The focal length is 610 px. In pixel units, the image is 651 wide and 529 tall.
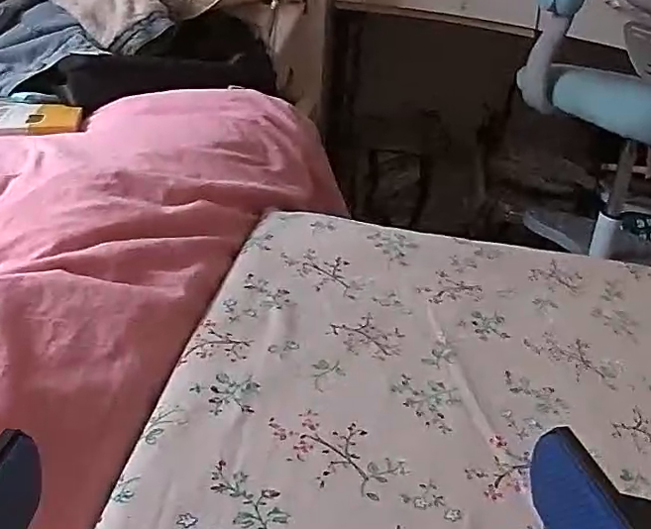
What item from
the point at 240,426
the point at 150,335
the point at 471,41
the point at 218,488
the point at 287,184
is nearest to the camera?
the point at 218,488

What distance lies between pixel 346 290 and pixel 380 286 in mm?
31

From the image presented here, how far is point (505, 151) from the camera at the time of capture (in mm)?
1533

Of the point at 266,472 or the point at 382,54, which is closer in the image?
the point at 266,472

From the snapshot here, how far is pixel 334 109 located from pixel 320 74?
243 millimetres

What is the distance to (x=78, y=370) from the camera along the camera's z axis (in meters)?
0.335

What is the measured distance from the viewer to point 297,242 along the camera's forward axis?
1.773 ft

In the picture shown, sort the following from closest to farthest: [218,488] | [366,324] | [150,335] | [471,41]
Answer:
1. [218,488]
2. [150,335]
3. [366,324]
4. [471,41]

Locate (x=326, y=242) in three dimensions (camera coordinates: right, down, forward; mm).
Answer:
(1, -20, 545)

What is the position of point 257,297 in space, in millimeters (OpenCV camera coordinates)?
(-51, 25, 459)

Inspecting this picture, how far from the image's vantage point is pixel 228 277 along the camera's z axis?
18.91 inches

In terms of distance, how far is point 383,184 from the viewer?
4.886 feet

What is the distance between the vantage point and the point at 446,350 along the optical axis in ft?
1.415

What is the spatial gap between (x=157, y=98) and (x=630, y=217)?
118.3cm

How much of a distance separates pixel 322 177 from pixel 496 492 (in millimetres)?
509

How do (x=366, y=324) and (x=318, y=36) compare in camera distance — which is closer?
(x=366, y=324)

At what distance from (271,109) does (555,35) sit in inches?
18.07

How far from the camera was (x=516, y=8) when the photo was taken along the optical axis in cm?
108.2

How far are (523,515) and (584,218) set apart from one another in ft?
3.894

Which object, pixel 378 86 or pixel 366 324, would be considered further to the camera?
pixel 378 86

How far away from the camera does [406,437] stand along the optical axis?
1.144 ft

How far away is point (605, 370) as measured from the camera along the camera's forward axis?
422 millimetres

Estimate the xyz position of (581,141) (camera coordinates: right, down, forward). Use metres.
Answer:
(0.722, -0.343, 1.590)
